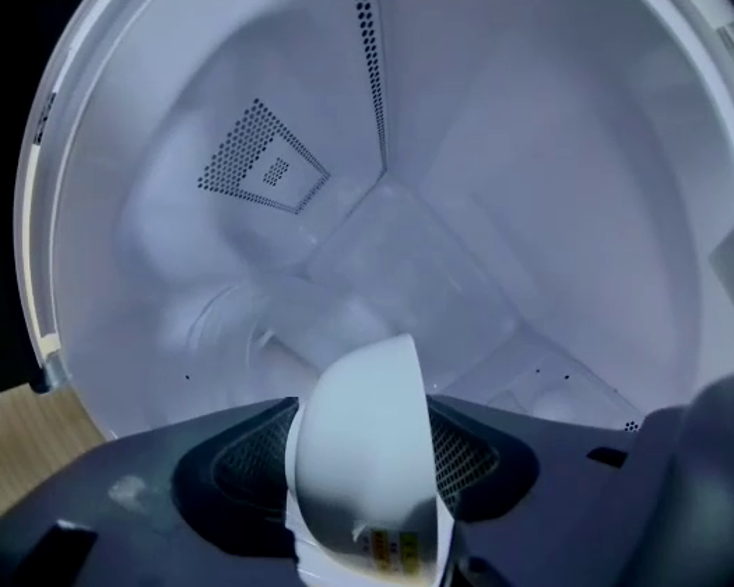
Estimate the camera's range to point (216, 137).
71 mm

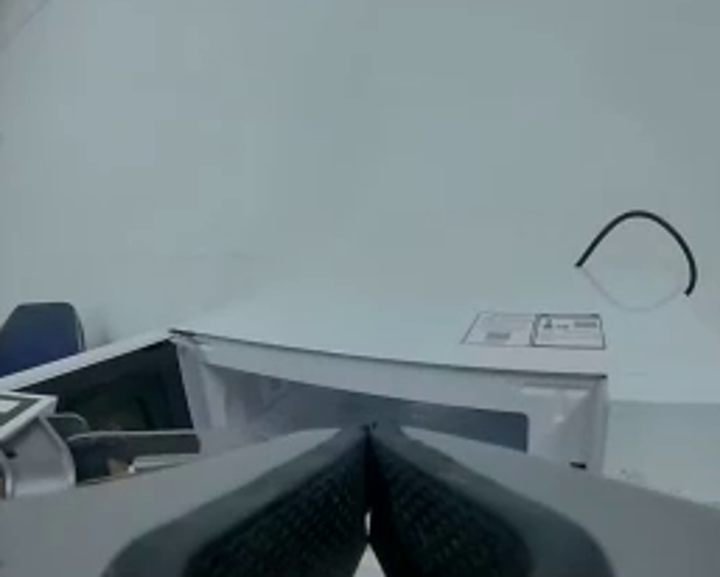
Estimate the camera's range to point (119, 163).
1178 mm

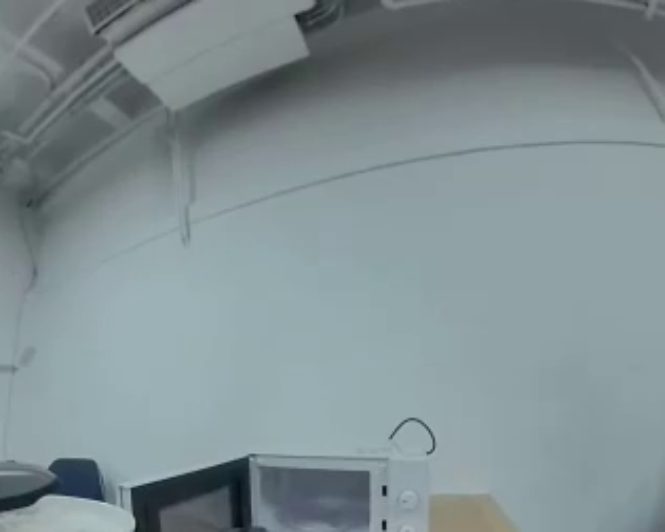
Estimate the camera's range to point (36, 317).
1751 mm

